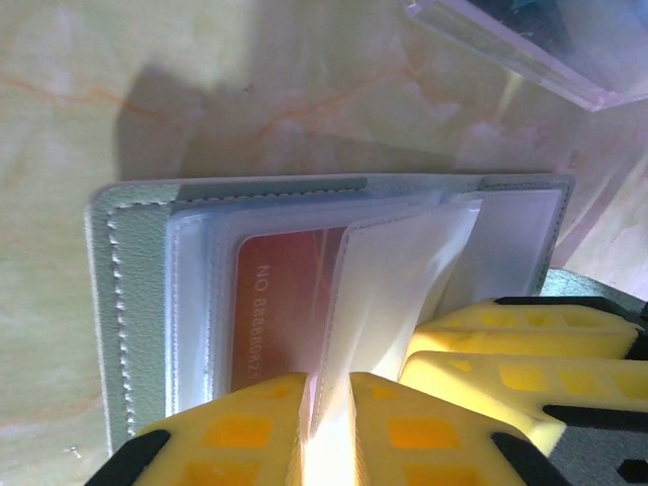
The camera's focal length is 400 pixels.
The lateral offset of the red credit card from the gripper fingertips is 11 millimeters left.
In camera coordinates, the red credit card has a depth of 85 millimeters.
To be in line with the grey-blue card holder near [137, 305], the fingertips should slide 36 millimeters left.
